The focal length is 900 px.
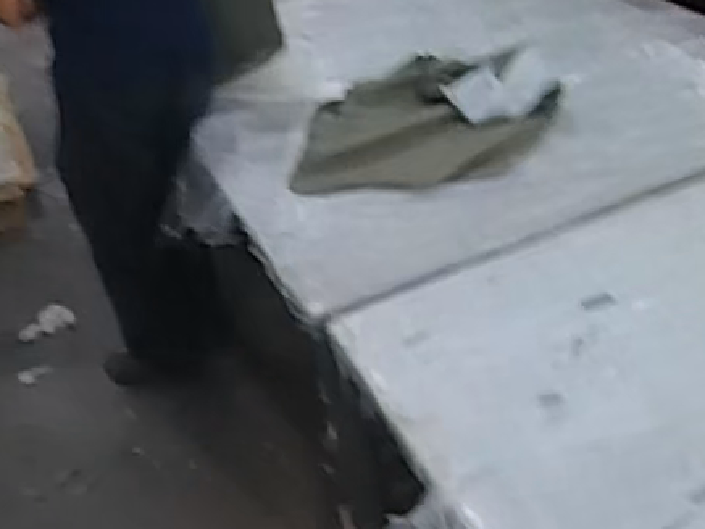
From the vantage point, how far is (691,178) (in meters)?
1.523

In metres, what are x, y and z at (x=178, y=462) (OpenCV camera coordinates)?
(-0.401, 0.456, 2.058)

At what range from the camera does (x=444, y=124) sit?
68.49 inches

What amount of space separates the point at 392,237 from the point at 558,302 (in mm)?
296

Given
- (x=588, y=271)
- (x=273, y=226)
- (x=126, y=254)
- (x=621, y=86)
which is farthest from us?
(x=126, y=254)

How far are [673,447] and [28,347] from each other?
1889 millimetres

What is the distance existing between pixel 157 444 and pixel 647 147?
127.3cm

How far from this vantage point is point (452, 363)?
50.08 inches

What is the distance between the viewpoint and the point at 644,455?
1066 millimetres

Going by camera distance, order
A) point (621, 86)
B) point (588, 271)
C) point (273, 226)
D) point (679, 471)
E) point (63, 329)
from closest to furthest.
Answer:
1. point (679, 471)
2. point (588, 271)
3. point (273, 226)
4. point (621, 86)
5. point (63, 329)

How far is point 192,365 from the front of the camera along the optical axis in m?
2.157

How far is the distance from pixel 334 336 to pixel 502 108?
654mm

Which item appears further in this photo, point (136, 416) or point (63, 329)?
point (63, 329)

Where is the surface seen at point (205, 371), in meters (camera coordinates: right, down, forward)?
(-0.355, 0.260, 2.173)

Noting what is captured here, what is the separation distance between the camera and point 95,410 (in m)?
2.169

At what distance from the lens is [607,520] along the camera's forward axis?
99.9 centimetres

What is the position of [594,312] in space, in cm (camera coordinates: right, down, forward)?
(34.9, 6.9, 128.1)

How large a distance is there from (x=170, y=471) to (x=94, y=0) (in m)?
1.005

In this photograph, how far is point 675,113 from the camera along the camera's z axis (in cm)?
168.7

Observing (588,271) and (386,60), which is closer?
(588,271)

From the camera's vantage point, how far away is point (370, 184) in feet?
5.411

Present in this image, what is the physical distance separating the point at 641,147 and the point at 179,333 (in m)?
1.137
